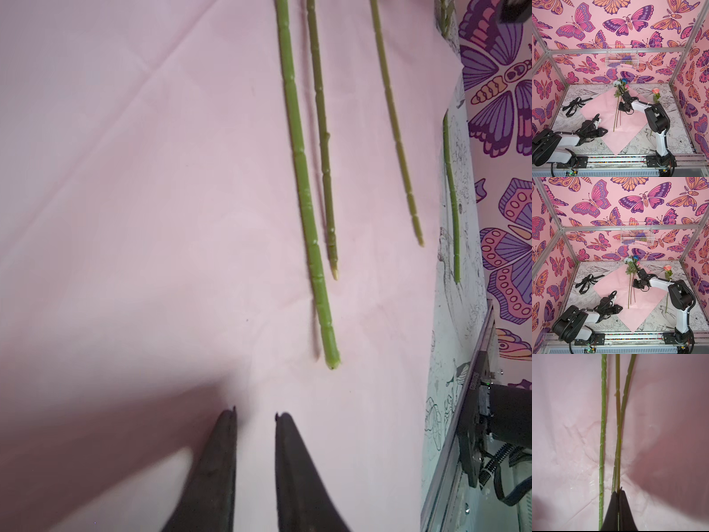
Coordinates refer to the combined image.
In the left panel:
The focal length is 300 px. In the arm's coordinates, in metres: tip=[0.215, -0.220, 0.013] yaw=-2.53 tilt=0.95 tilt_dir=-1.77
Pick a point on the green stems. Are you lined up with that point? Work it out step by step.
Green stems: at (298, 152)
Going straight down, the gripper lands at: (239, 427)
Gap right in the image ~ 0.029 m
Gap up in the image ~ 0.098 m
Image right, in the arm's axes = (cos(yaw), sin(yaw)) = (cos(-2.53), sin(-2.53)) = (-0.819, -0.574)
Image up, in the arm's axes = (-sin(yaw), cos(yaw)) = (0.574, -0.819)
Move = gap right * image right + gap up * image up = 0.029 * (-0.819, -0.574) + 0.098 * (0.574, -0.819) = (0.033, -0.097) m
Target = tip + move = (0.215, -0.220) + (0.033, -0.097) = (0.248, -0.317) m
Length of the move = sqrt(0.033**2 + (-0.097)**2) = 0.102 m
Lined up (within 0.02 m)? 0.102 >= 0.02, so no
